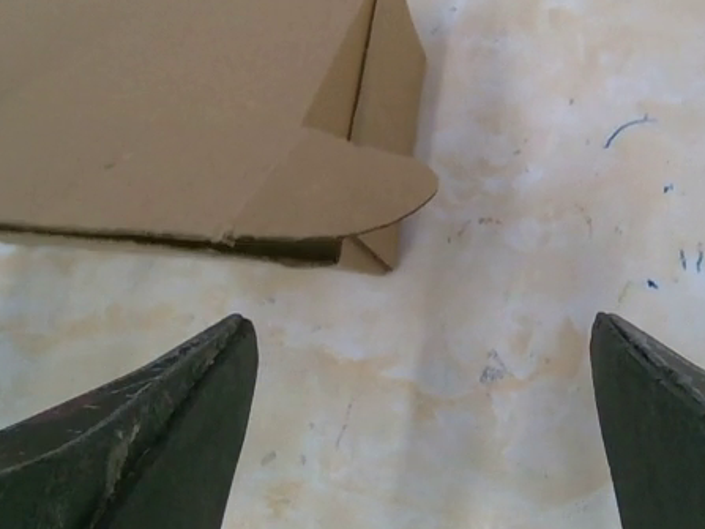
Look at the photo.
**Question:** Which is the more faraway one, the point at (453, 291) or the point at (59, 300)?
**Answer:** the point at (59, 300)

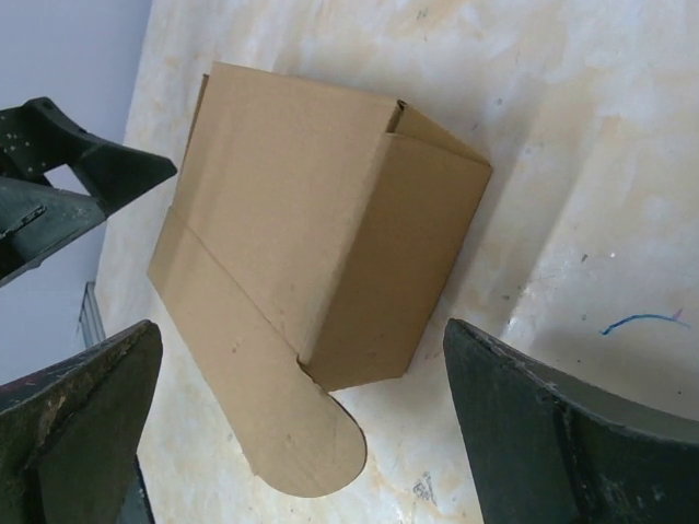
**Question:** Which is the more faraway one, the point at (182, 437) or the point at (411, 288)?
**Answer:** the point at (182, 437)

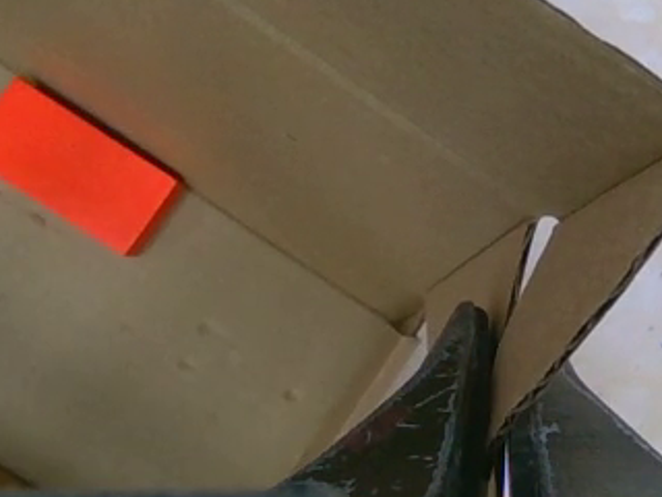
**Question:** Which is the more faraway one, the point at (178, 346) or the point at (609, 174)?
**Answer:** the point at (178, 346)

